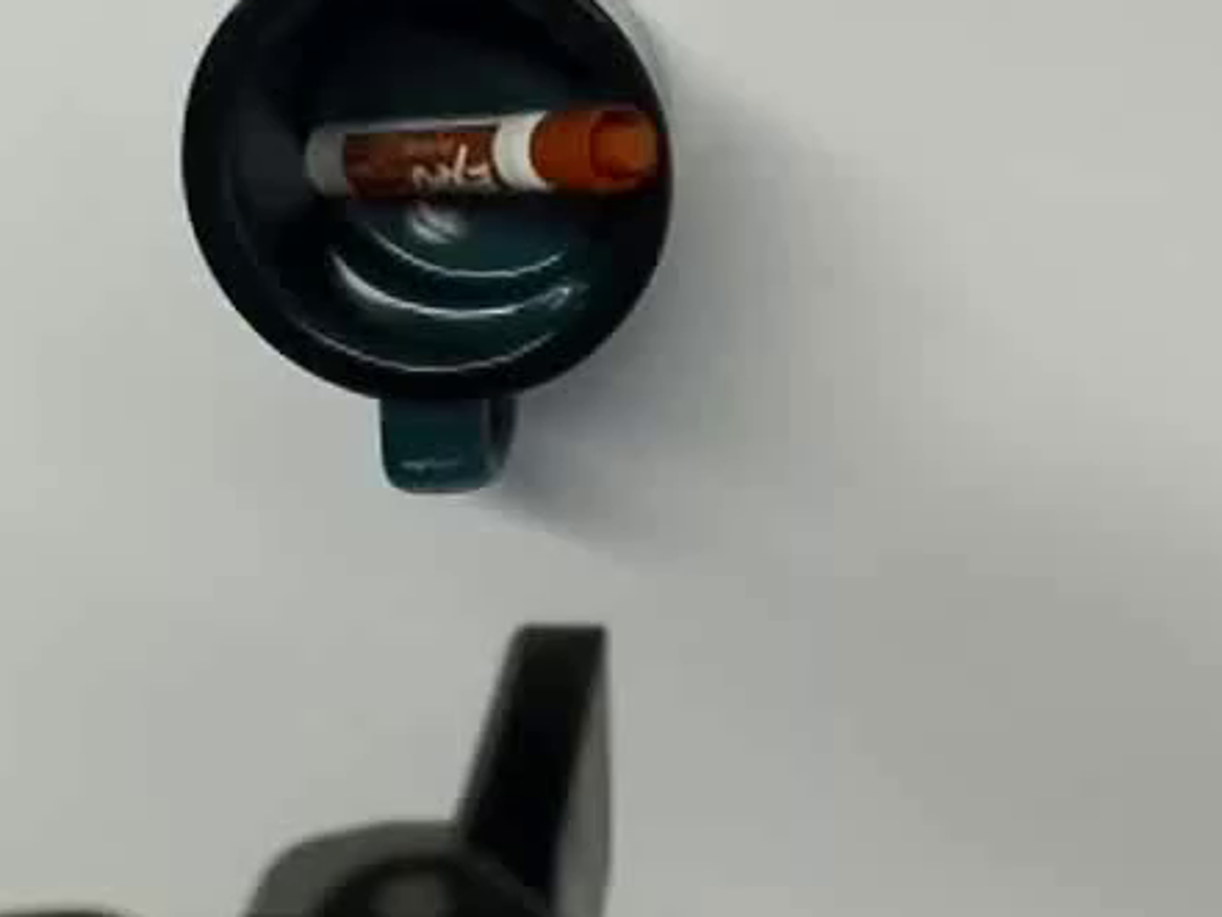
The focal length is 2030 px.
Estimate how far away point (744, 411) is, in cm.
54.3
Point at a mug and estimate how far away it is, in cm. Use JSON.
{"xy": [430, 303], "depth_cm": 49.7}
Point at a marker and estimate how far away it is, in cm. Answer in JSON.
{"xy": [580, 150], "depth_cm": 41.6}
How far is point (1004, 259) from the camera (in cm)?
53.0
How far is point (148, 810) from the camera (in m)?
0.58
